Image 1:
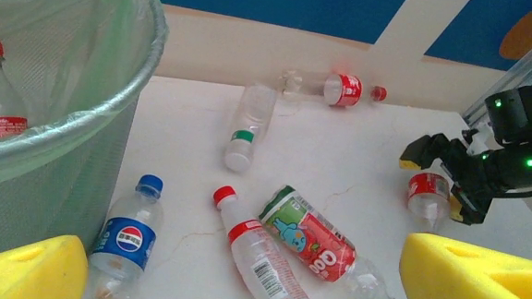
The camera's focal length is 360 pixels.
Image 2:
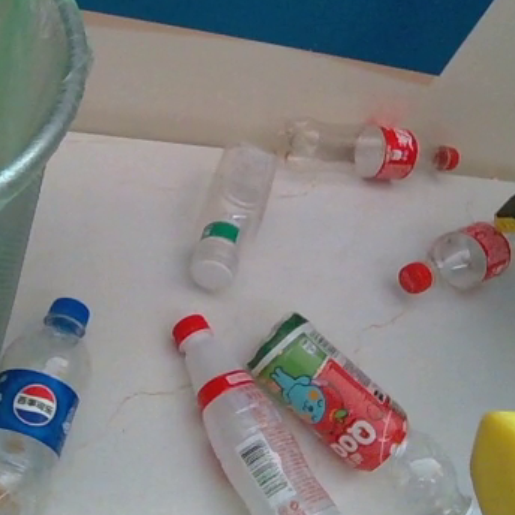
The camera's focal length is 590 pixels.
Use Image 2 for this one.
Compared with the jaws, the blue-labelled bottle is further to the left in the image.
